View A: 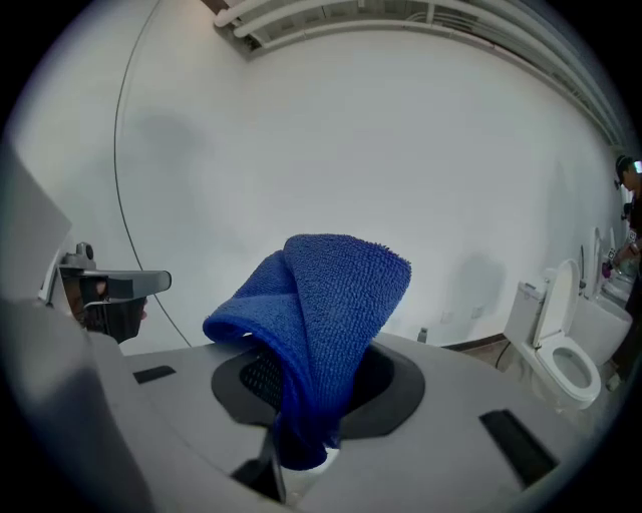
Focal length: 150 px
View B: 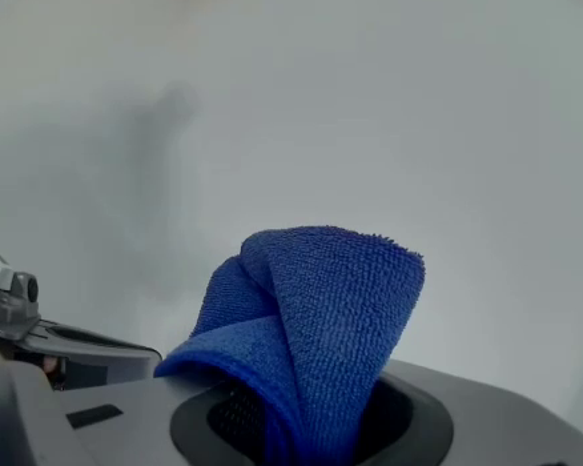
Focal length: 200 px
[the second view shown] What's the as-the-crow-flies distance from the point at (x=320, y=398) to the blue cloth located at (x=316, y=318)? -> Close to 1.2 inches.
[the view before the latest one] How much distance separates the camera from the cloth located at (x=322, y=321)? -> Roughly 2.6 inches from the viewpoint.
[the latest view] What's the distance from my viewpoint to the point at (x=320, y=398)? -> Its depth is about 2.3 inches.
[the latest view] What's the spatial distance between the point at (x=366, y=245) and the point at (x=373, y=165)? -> approx 11.9 inches
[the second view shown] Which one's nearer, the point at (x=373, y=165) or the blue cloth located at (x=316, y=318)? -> the blue cloth located at (x=316, y=318)
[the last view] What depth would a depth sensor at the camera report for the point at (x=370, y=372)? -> Roughly 2.2 inches from the viewpoint.
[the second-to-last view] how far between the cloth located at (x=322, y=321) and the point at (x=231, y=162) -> About 43.8 inches, straight-line.
